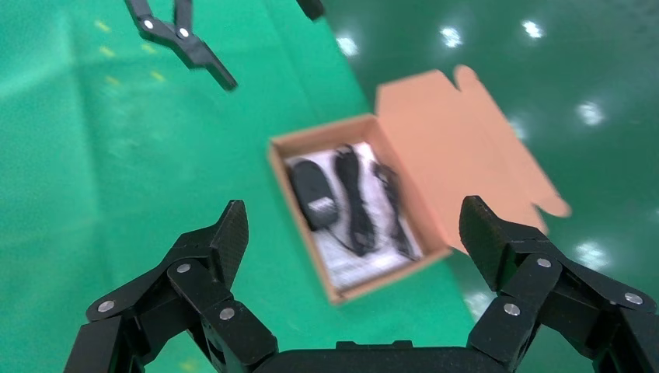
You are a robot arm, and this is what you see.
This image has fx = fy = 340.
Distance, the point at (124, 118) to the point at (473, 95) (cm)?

Looks like 58.3 centimetres.

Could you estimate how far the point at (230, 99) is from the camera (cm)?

56.2 centimetres.

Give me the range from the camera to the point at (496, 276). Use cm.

11.9 centimetres from the camera.

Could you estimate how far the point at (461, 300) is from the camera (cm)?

Estimated at 50.4 centimetres.

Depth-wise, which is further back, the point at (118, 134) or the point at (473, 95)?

The more distant is the point at (473, 95).

